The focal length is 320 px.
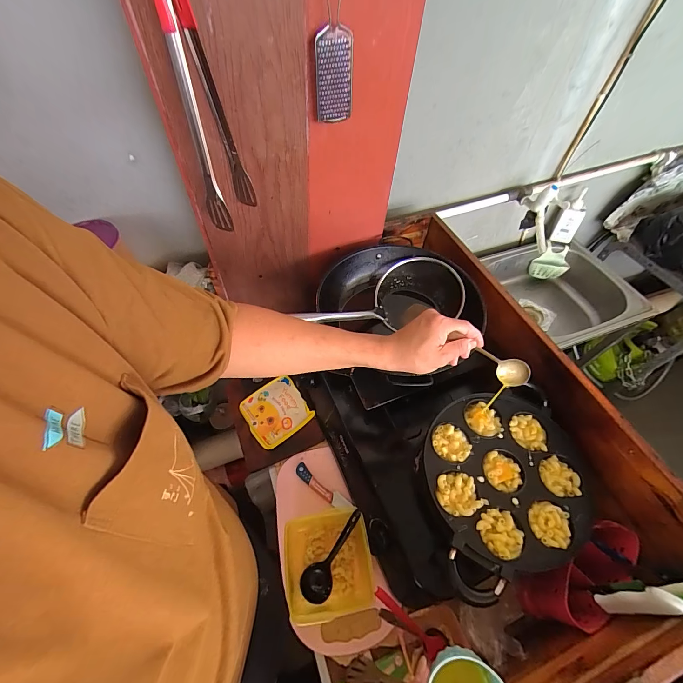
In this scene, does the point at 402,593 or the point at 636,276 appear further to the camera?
the point at 636,276

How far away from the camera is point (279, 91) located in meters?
0.490

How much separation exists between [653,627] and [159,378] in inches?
26.80

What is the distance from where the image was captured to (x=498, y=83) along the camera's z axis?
0.697 metres

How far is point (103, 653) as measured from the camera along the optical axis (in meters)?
0.197

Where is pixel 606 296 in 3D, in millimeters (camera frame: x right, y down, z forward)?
(958, -164, 1168)

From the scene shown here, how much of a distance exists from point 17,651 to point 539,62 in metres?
1.095

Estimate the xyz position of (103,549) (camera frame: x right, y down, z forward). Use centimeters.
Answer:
(-14.9, 13.0, 20.2)

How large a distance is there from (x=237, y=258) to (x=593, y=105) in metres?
0.973

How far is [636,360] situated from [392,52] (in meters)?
1.523

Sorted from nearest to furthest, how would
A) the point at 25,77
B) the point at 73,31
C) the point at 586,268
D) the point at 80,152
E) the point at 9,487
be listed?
the point at 9,487
the point at 73,31
the point at 25,77
the point at 80,152
the point at 586,268

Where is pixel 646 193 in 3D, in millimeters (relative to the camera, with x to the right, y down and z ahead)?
(1104, -536, 1169)

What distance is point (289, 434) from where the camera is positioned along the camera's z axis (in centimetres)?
73.1

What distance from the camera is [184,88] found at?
0.415m

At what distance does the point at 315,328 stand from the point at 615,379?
63.47 inches

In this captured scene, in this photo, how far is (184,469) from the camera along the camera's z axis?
0.275m

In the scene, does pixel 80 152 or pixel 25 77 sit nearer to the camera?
pixel 25 77

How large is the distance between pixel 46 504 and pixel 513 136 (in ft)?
3.585

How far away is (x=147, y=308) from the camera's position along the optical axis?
0.280 m

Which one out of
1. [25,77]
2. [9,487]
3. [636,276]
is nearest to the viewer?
[9,487]

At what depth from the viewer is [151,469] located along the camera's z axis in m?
0.241

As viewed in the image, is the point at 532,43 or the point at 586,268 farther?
the point at 586,268

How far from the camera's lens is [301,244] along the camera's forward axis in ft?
2.355
